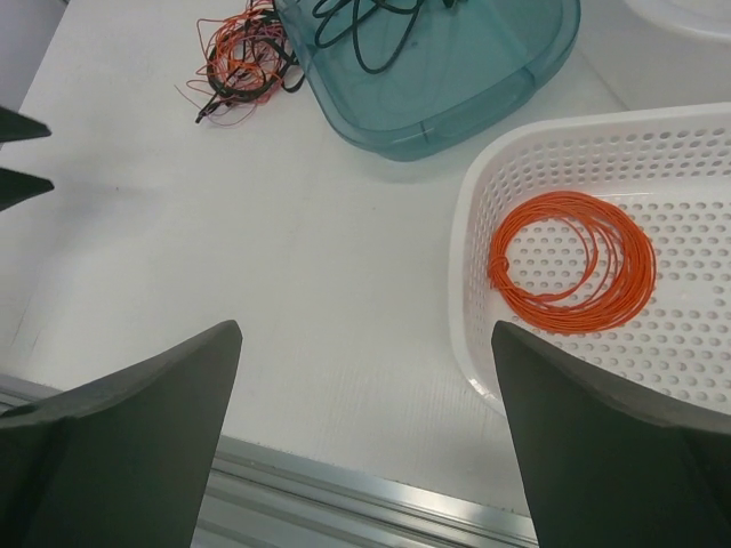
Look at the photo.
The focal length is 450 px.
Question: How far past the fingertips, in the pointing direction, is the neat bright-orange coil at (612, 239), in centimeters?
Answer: 19.7 cm.

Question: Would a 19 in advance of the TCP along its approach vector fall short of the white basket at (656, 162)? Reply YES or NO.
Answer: NO.

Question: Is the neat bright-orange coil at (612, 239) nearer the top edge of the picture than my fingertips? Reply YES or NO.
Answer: YES.

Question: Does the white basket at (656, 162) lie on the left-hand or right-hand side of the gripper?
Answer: Right.

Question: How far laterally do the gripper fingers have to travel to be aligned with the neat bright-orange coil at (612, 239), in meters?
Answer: Right: 0.220 m.

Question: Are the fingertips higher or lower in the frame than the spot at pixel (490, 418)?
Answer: Higher.

